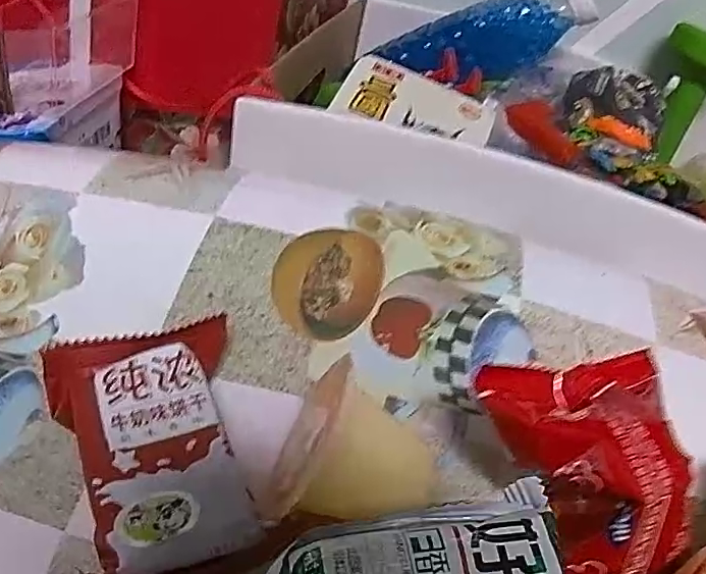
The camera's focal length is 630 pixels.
How much more distant than the point at <501, 514> is the point at <696, 396>?

0.107 m

distance from camera to the point at <683, 396>?

0.220 m

How far is the red milk-biscuit packet @ <158, 456> from where the picture was taken?

0.150 m

What's the camera depth reading for the point at <444, 39>?

0.484 m

